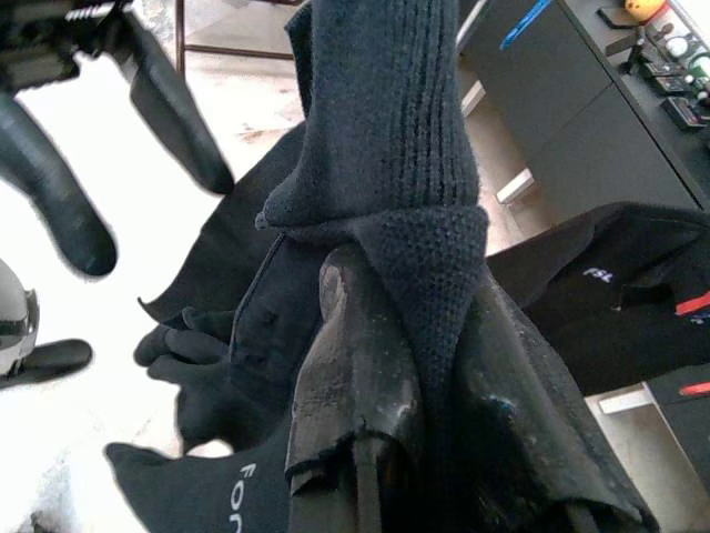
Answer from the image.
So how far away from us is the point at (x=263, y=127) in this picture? The camera is 123.1 cm from the point at (x=263, y=127).
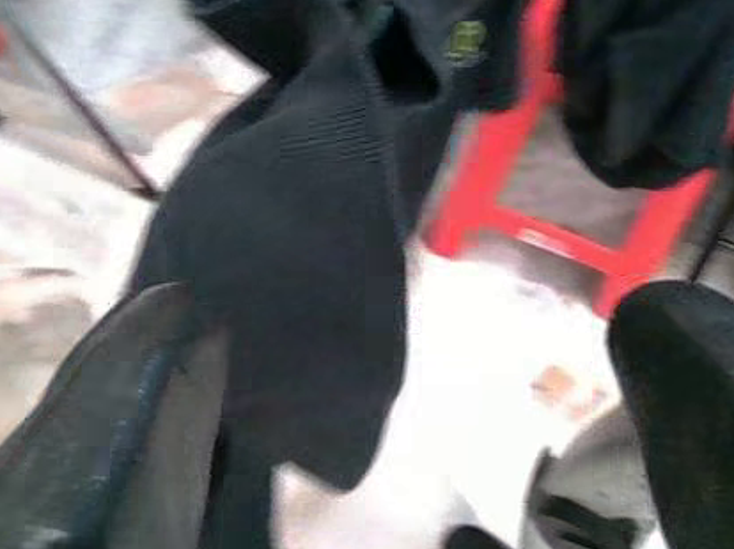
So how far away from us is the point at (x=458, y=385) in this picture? The camera is 99.6 cm from the point at (x=458, y=385).
